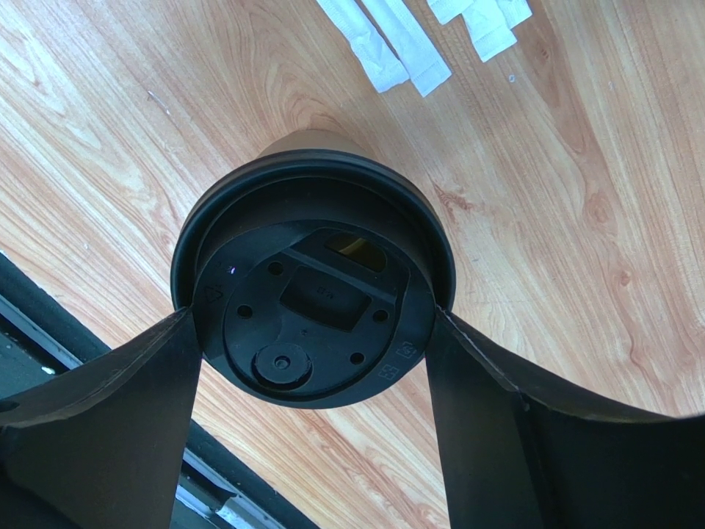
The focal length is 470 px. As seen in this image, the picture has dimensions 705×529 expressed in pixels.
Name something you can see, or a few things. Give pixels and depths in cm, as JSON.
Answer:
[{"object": "counter", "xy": [564, 165], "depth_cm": 23.6}]

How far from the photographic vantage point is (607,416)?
0.07m

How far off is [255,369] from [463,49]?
15.8 cm

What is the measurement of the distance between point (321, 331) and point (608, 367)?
0.780 ft

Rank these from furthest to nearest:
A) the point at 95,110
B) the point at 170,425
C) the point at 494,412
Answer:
the point at 95,110, the point at 170,425, the point at 494,412

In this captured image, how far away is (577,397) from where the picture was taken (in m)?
0.08

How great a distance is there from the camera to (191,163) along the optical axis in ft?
0.71

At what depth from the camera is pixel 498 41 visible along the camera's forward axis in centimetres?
20.2

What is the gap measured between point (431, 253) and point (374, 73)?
9.6 centimetres

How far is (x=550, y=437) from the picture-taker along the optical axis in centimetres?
6.9

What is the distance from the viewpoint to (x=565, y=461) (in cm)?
6.6

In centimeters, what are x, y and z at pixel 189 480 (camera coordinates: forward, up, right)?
(32.3, -15.2, -11.5)

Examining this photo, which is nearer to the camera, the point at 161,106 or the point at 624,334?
the point at 161,106

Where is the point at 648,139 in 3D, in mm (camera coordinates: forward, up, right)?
(234, 59, 138)

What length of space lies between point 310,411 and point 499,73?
217 mm

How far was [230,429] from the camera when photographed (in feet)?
0.99

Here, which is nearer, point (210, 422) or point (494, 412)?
point (494, 412)

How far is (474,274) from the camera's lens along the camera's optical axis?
26.1cm
